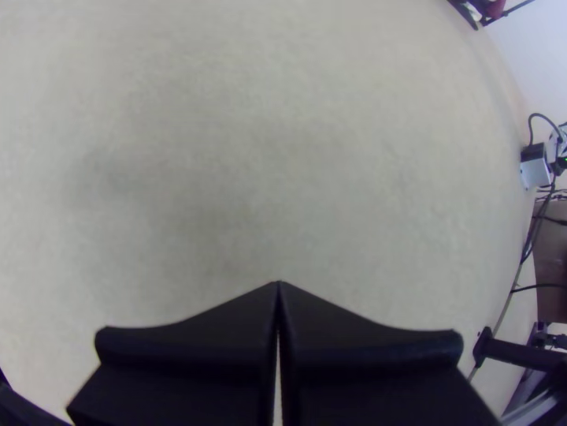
Question: Depth reading at the spot at pixel (477,160)?
Answer: ~28.1cm

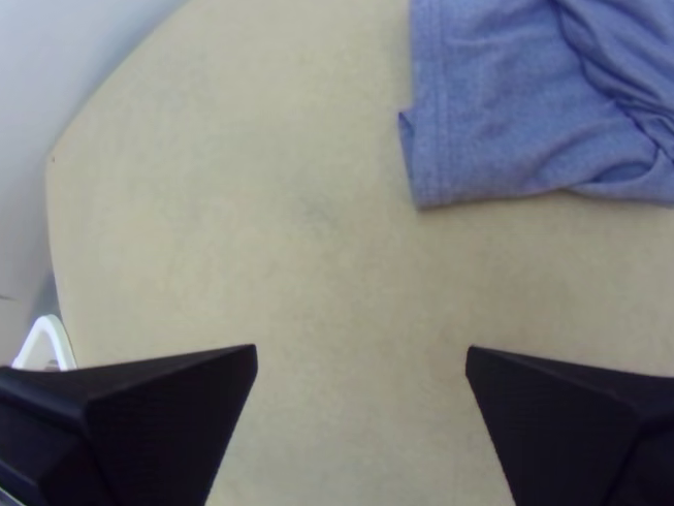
Question: Depth reading at the spot at pixel (269,6)?
Answer: ~27.1cm

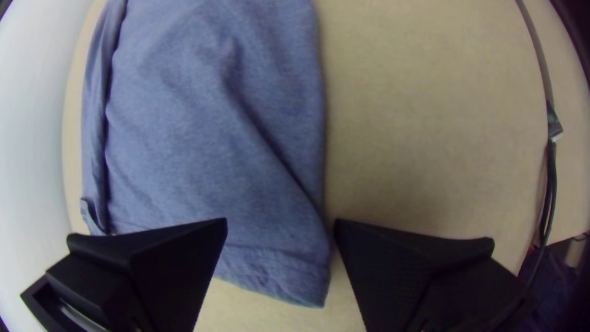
Question: Depth reading at the spot at pixel (353,210)?
Answer: ~10.9cm

